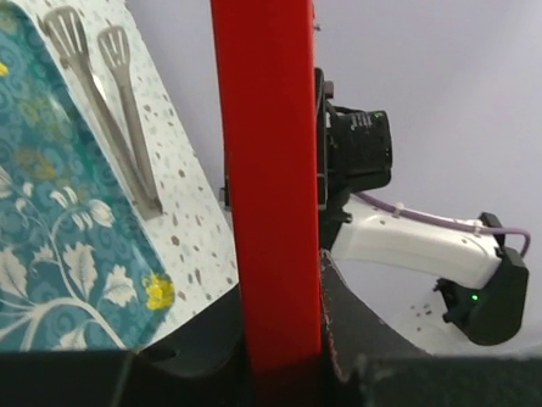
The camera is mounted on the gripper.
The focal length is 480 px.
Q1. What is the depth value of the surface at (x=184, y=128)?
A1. Around 88.5 cm.

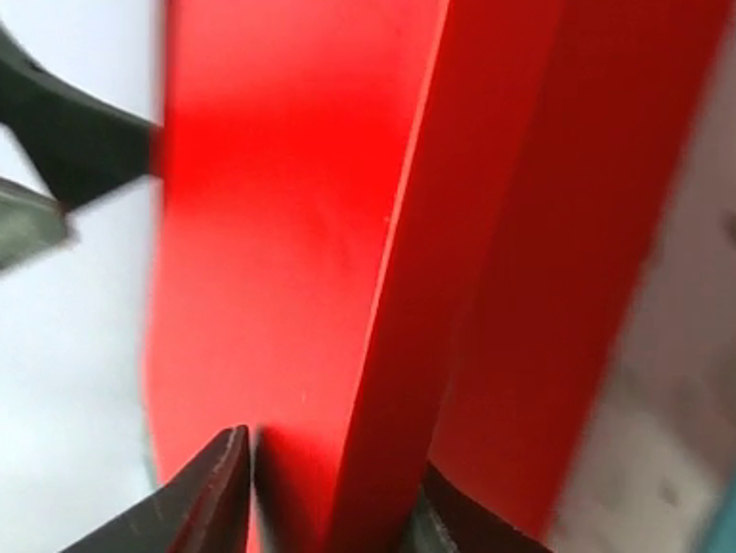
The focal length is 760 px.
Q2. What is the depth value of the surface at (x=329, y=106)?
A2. Around 11.1 cm.

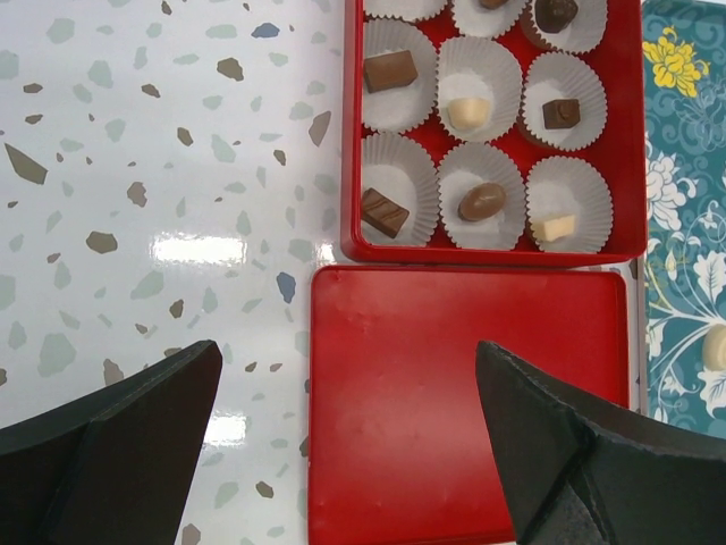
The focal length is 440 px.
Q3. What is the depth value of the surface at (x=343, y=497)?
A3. Around 30.7 cm.

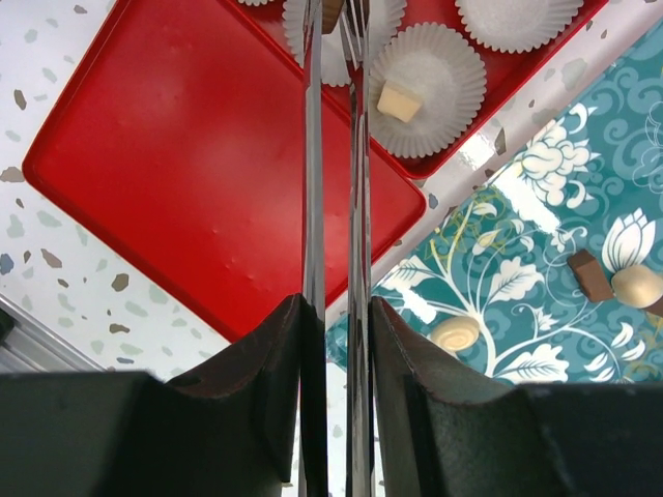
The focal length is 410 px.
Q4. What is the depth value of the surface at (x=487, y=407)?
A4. Around 4.2 cm.

